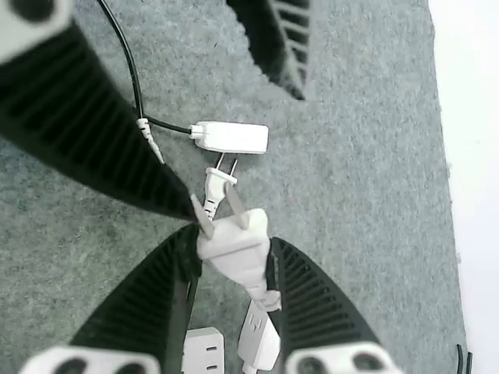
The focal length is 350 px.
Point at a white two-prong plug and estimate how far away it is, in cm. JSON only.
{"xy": [235, 241], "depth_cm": 11.3}
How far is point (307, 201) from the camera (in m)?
0.32
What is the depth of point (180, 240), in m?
0.11
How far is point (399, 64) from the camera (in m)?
0.42
